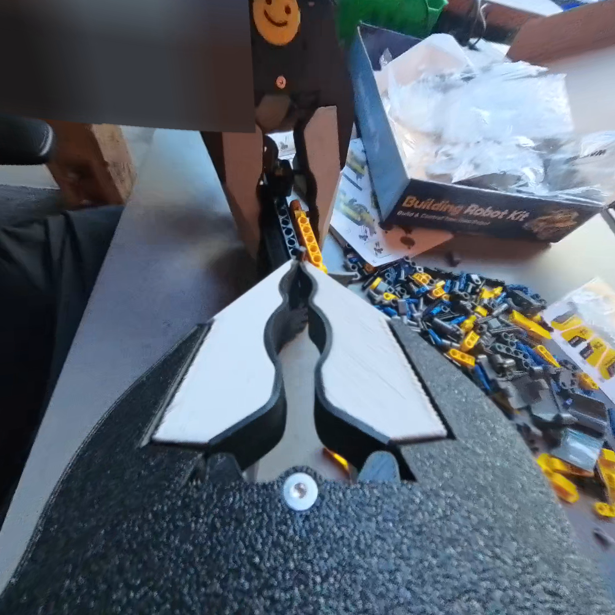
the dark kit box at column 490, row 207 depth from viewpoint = 30.3 cm.
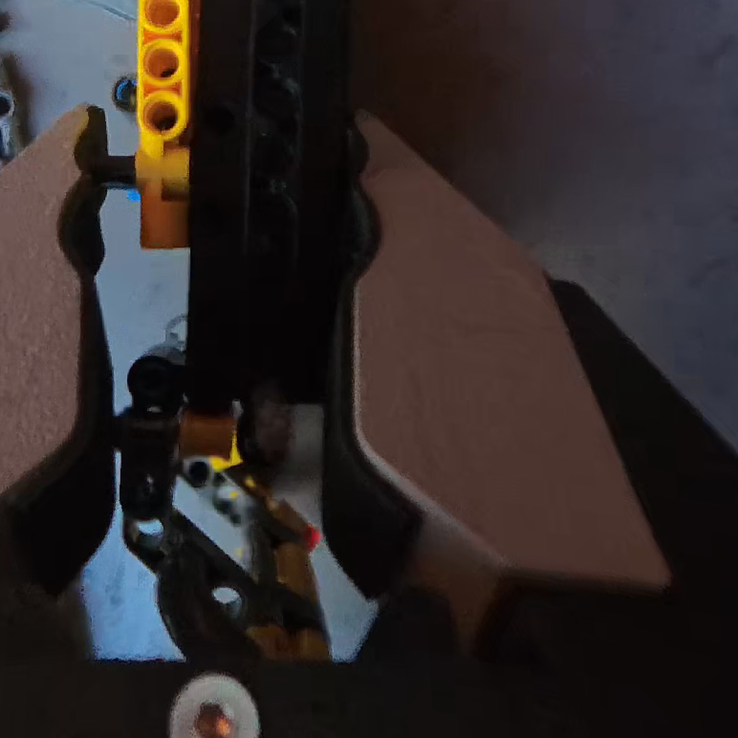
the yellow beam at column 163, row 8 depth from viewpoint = 10.6 cm.
